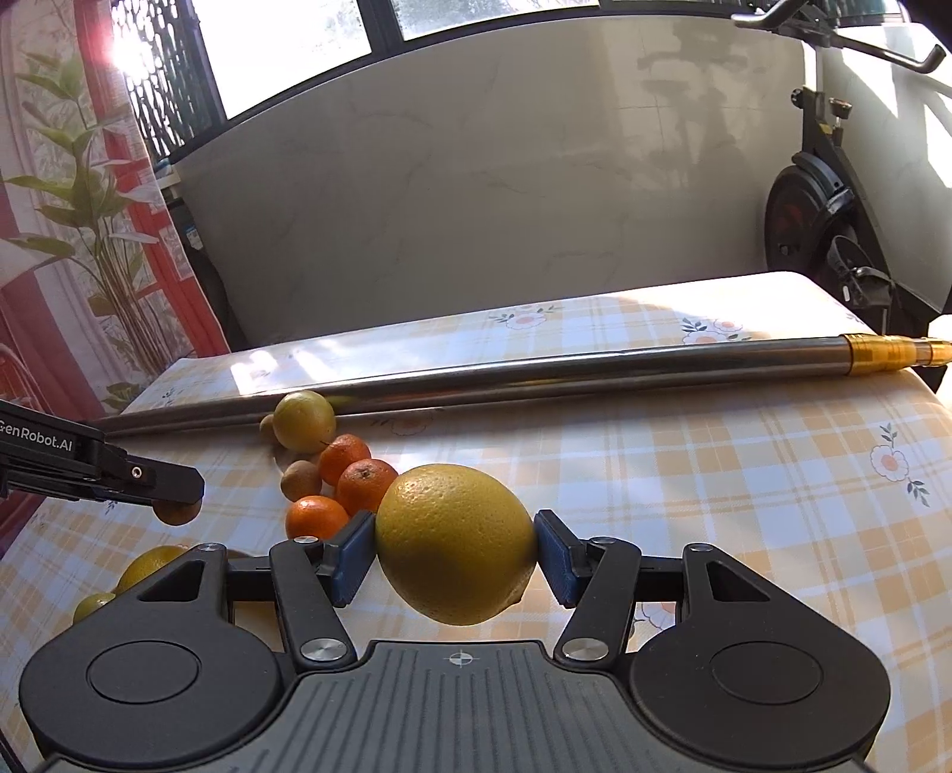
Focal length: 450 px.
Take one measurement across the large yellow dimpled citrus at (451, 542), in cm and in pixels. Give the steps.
Actual span ≈ 5.0 cm
Edges: (379, 504), (528, 582)
Span in the image = sqrt((528 - 379)^2 + (582 - 504)^2) = 168 px
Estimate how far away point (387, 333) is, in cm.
48.3
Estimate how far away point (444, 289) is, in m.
1.483
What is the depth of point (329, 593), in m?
0.091
